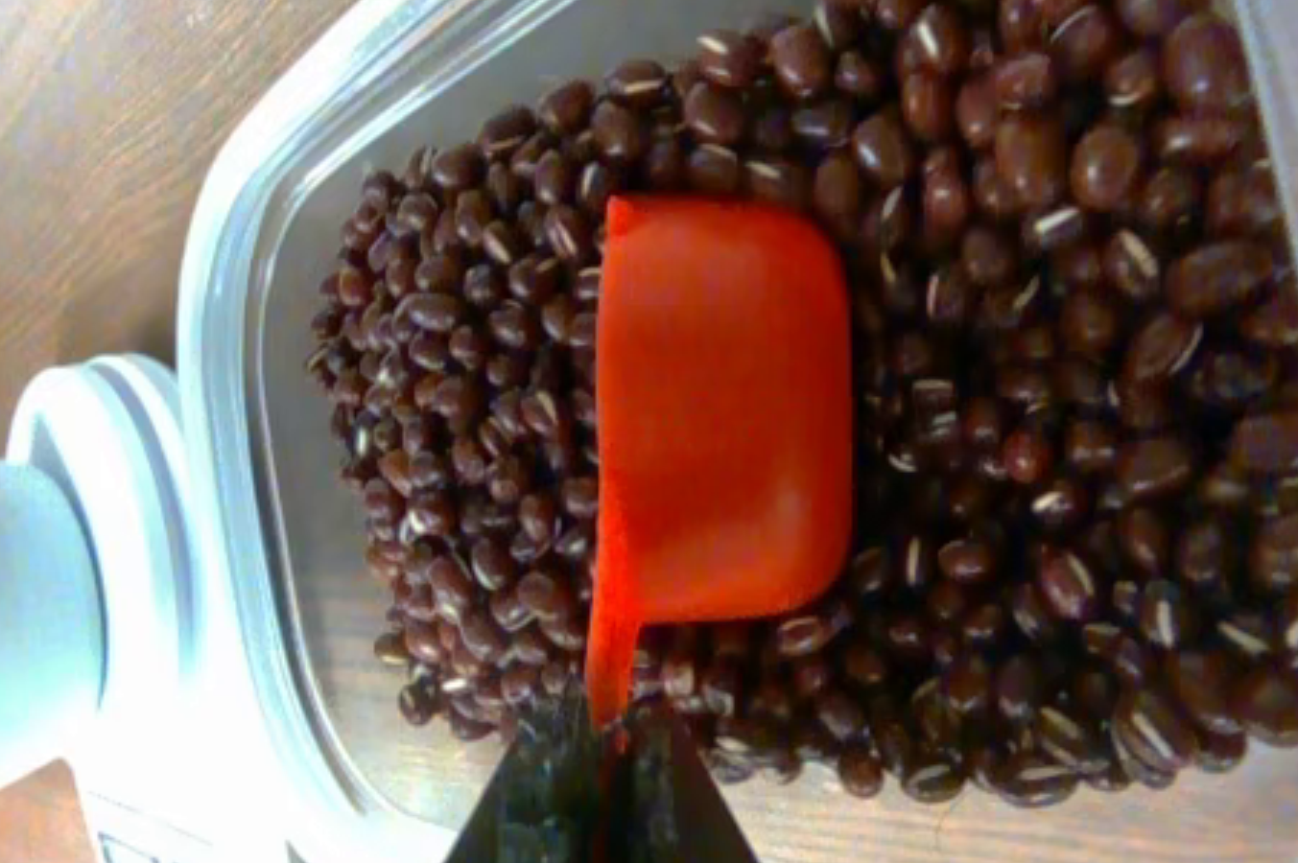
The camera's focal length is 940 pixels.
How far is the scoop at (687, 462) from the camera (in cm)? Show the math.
Actual span ≈ 2.8 cm
Endpoints: (599, 460), (849, 467)
Apparent span = √((849 - 599)² + (467 - 460)²) = 250 px
Depth = focal length · actual span / apparent span = 940 · 2.8 / 250 = 10.5 cm
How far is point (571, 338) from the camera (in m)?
0.12
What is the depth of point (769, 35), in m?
0.11
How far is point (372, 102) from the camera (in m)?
0.12
